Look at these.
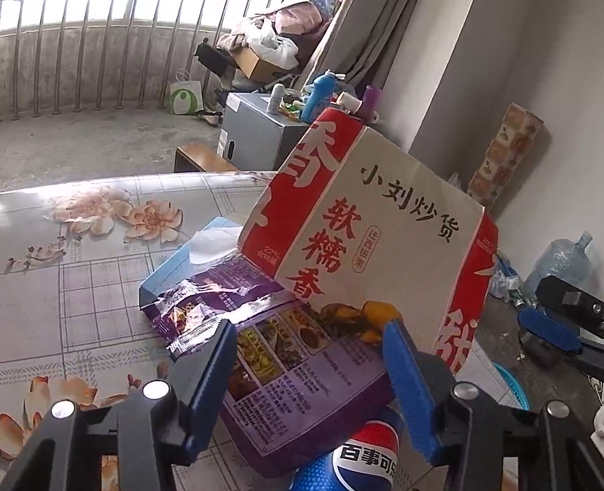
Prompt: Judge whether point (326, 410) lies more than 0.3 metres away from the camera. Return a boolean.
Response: False

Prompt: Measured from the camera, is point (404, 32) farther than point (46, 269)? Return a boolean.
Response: True

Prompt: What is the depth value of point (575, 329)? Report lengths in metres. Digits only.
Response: 0.181

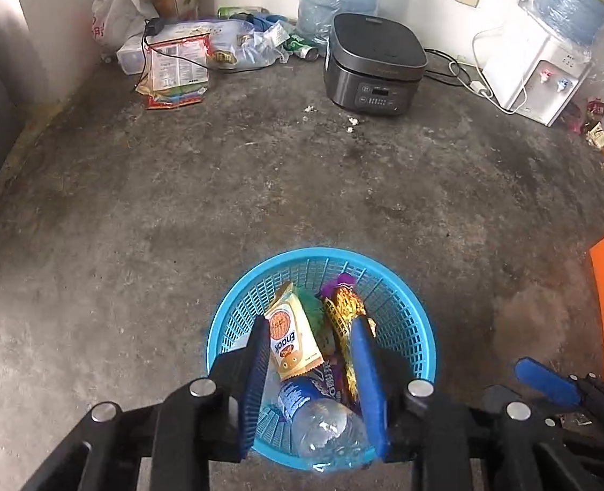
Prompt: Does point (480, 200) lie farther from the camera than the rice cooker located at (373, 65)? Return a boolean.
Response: True

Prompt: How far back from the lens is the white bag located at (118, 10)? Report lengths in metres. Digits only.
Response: 0.685

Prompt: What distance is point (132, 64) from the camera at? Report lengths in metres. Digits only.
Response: 0.753

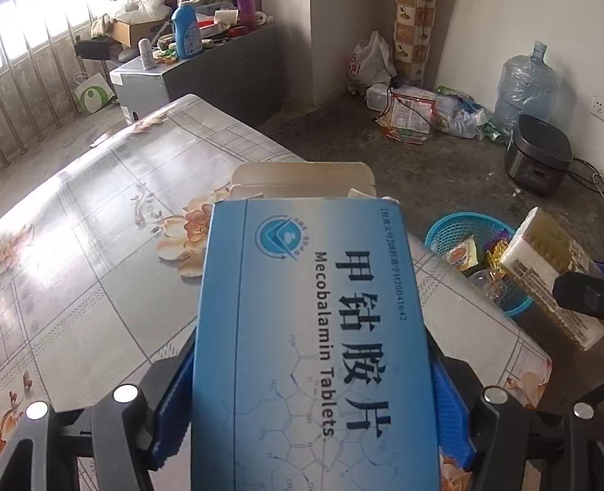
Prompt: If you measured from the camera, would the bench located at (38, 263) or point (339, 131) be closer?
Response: bench located at (38, 263)

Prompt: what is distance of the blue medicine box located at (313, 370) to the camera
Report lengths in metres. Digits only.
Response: 0.085

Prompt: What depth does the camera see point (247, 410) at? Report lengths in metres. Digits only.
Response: 0.078

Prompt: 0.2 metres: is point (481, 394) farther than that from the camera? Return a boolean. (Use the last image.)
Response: False

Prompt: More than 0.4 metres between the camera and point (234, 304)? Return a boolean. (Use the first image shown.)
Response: False

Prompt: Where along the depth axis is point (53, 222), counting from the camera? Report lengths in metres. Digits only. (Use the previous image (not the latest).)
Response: 0.574

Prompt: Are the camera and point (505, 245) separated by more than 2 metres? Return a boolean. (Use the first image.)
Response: False

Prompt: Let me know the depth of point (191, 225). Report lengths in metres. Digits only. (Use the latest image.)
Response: 0.286

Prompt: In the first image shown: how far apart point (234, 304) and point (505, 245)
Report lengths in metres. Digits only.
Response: 1.749

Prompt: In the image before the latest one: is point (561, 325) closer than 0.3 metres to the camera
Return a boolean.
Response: False

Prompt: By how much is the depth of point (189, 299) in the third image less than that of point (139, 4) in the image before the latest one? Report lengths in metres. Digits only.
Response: 0.495

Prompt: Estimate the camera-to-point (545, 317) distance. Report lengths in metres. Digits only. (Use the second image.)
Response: 0.589

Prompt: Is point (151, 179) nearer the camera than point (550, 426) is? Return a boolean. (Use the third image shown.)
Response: False

